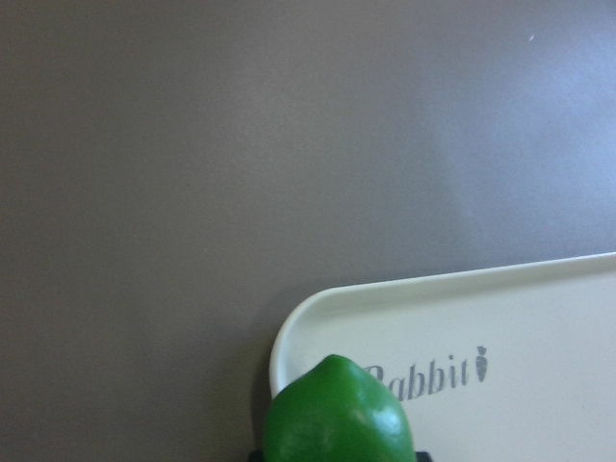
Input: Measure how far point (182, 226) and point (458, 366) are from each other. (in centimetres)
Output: Just about 14.8 centimetres.
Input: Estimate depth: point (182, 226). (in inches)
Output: 7.7 inches, roughly.
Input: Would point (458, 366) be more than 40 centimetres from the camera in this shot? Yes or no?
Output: no
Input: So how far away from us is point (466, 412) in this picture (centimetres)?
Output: Roughly 21.3 centimetres from the viewpoint.
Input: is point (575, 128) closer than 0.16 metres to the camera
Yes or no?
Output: no
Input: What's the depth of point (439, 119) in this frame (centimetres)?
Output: It's 27.7 centimetres away.
